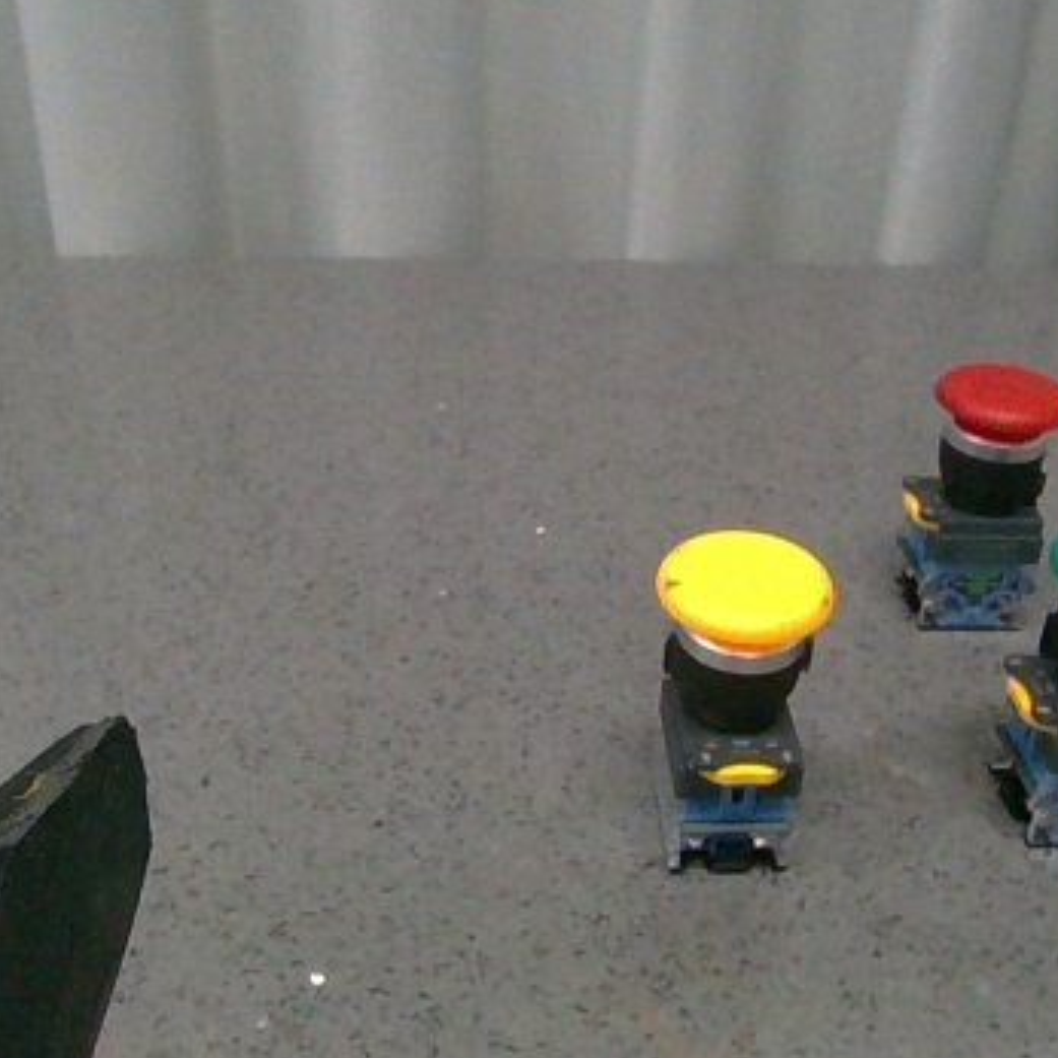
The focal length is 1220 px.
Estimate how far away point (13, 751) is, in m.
0.324
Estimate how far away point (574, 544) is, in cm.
41.7
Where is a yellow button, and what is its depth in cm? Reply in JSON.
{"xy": [739, 586], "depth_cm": 26.4}
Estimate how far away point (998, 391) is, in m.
0.350
